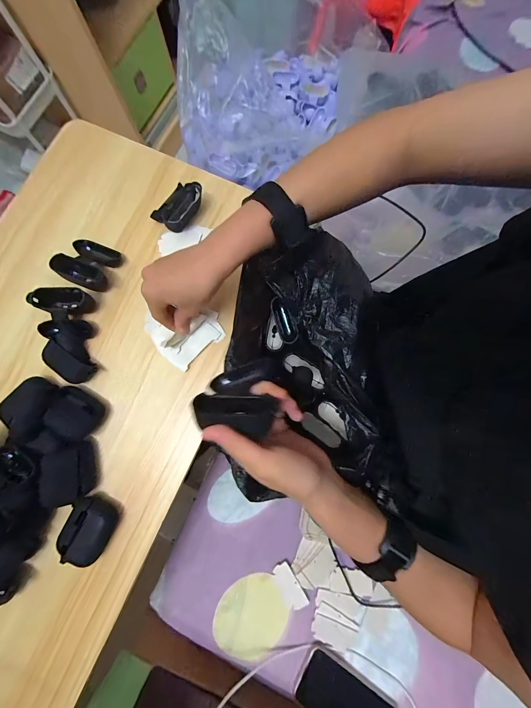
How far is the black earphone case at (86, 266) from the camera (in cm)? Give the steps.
Opposite edges: (49, 261), (110, 286)
Real size ≈ 8.8 cm
Size in pixels = √((110 − 49)² + (286 − 261)²) = 66 px
Focal length ≈ 280 px
Depth = focal length × real size / size in pixels = 280 × 8.8 / 66 = 37.3 cm
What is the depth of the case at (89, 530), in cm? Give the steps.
Opposite edges: (106, 495), (71, 565)
Real size ≈ 8.7 cm
Size in pixels = √((106 − 71)² + (565 − 495)²) = 78 px
Depth = focal length × real size / size in pixels = 280 × 8.7 / 78 = 31.2 cm
